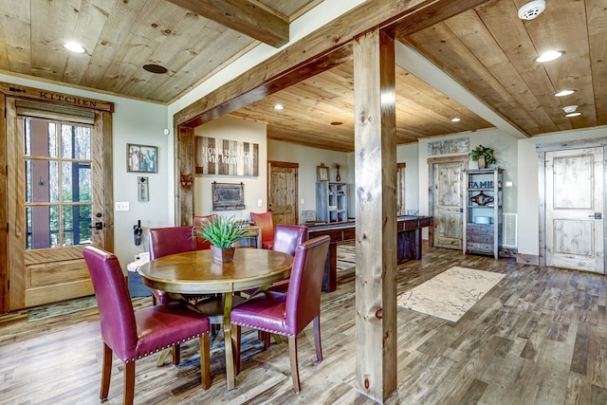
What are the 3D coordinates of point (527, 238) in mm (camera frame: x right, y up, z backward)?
(4270, -686, -5668)

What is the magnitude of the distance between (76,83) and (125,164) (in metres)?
1.08

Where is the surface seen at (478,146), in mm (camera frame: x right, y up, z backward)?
(3657, 1169, -6223)

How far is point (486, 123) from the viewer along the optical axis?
18.6 ft

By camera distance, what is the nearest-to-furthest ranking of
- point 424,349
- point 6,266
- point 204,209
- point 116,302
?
point 116,302, point 424,349, point 6,266, point 204,209

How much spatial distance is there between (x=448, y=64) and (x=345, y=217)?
6.48 m

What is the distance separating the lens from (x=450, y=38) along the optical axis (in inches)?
88.8

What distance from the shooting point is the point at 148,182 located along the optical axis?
423 cm

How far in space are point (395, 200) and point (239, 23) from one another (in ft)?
5.31

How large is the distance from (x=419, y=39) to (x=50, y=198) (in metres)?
4.29

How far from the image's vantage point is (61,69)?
3.23 metres

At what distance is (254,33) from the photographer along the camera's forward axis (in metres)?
2.19

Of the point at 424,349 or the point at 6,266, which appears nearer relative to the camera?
the point at 424,349

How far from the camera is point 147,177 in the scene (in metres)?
4.23

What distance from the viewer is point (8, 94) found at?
3.28 m

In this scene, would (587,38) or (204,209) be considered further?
(204,209)

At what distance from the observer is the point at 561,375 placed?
2.11 metres

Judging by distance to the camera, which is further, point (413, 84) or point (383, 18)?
point (413, 84)

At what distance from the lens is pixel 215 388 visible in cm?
196

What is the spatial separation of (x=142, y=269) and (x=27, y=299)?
8.01ft

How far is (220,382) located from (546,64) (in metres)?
3.79

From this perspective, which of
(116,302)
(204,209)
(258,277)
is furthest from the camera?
(204,209)

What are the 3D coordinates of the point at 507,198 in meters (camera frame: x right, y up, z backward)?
(4.19, 0.08, -6.10)
